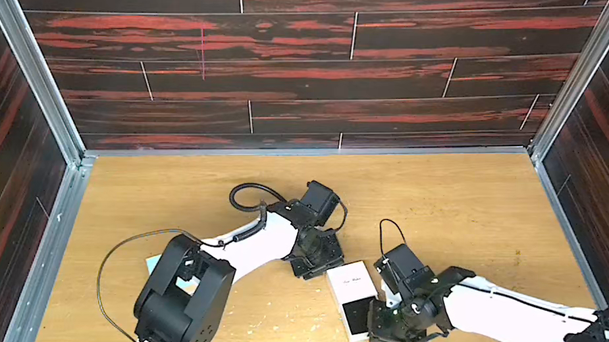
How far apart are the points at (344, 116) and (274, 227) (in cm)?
53.8
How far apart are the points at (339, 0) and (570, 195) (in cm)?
70.8
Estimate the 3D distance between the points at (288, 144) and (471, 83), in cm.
45.8
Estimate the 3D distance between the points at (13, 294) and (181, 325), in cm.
62.6
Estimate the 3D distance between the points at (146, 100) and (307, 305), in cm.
59.3
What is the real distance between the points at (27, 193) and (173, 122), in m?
0.359
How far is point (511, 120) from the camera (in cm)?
118.0
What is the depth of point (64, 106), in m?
1.142
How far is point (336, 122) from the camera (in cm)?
117.9
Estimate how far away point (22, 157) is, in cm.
102.5
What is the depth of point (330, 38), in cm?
99.1
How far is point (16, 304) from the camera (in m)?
1.009
